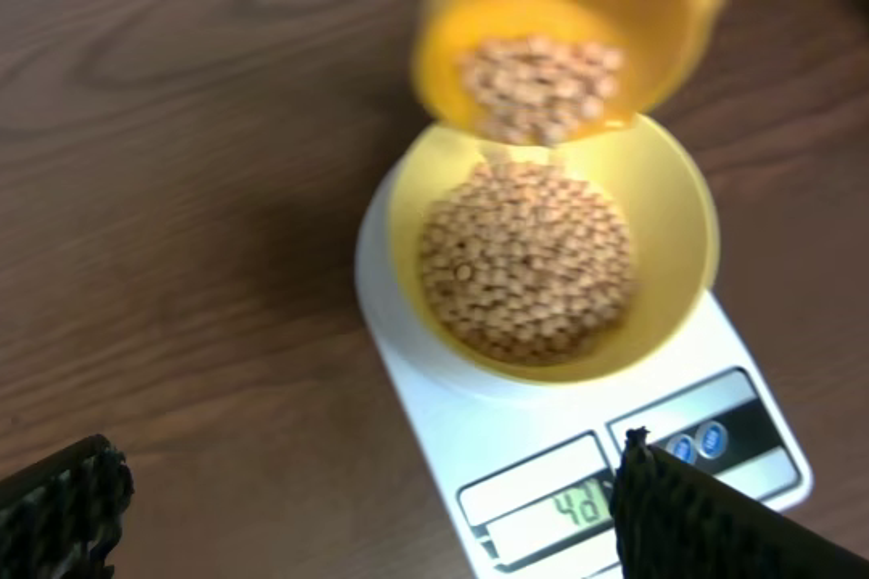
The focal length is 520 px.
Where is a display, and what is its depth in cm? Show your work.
Pixel: (567, 513)
Edge pixels: (494, 545), (604, 497)
Span in the image = √((604 − 494)² + (545 − 497)²) = 120 px
Actual span ≈ 5.3 cm
Depth = focal length × actual span / span in the image = 520 × 5.3 / 120 = 23.0 cm
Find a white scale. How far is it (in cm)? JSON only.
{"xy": [520, 441], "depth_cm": 23.3}
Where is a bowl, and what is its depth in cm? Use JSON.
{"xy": [634, 161], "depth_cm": 21.4}
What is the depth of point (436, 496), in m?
0.25
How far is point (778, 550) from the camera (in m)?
0.06
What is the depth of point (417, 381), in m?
0.24
